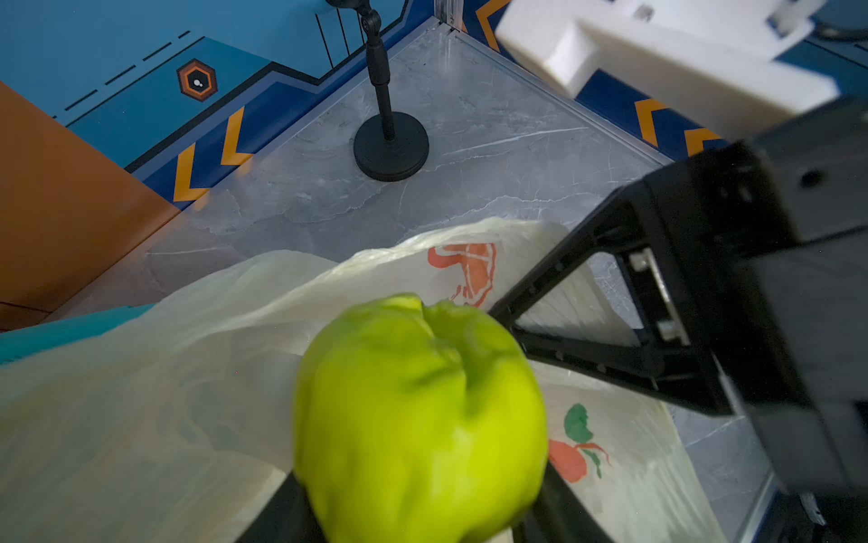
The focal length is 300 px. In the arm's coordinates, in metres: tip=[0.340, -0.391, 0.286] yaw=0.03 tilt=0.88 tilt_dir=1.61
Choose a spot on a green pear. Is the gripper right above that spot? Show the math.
Green pear: pixel (418, 414)
Where the gripper would land: (425, 438)
Gap right in the image ≈ 0.000 m
Gap up in the image ≈ 0.007 m
Image right, in the arm's axes = (cos(yaw), sin(yaw)) = (cos(0.03), sin(0.03)) = (1.000, 0.030)
Image up, in the arm's axes = (-sin(yaw), cos(yaw)) = (-0.030, 1.000)
Move = gap right × image right + gap up × image up = 0.000 × (1.000, 0.030) + 0.007 × (-0.030, 1.000) = (0.000, 0.007) m
Goal = tip + move = (0.340, -0.391) + (0.000, 0.007) = (0.340, -0.384) m
Length of the move = √(0.000² + 0.007²) = 0.007 m
Lined up (within 0.02 m)? 0.007 < 0.02, so yes
